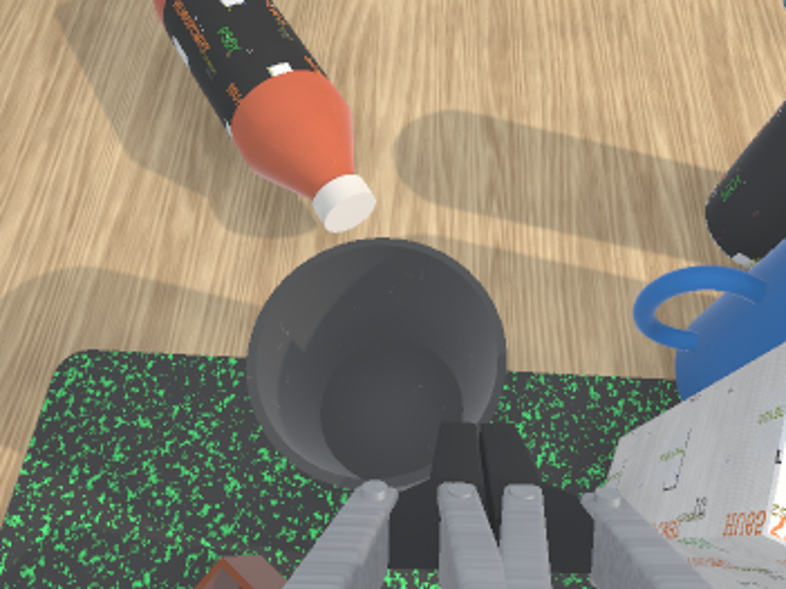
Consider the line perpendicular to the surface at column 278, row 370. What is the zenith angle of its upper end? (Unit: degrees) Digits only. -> 86
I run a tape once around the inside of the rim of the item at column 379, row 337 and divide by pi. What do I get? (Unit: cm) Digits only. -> 8.3
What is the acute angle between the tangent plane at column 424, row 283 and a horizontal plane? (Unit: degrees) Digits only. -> 86
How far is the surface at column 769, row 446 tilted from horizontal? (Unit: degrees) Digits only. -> 89
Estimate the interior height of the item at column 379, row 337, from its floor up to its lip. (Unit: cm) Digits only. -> 9.1
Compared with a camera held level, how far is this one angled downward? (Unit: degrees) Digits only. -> 67
